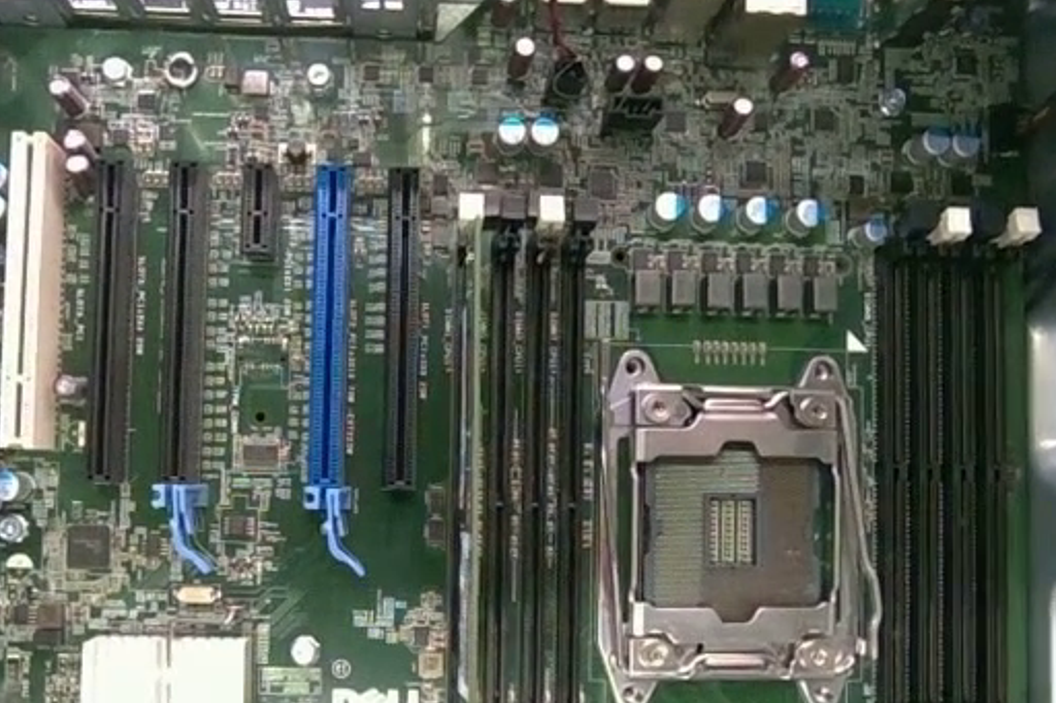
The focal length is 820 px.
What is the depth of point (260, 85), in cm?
23.6
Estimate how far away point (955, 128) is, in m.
0.246
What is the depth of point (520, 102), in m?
0.240
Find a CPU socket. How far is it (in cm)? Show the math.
Location: (737, 576)
Edges: (738, 388), (738, 679)
Span in pixels = 679 - 388 = 291 px
True span ≈ 8.4 cm
Depth = focal length · true span / span in pixels = 820 · 8.4 / 291 = 23.7 cm
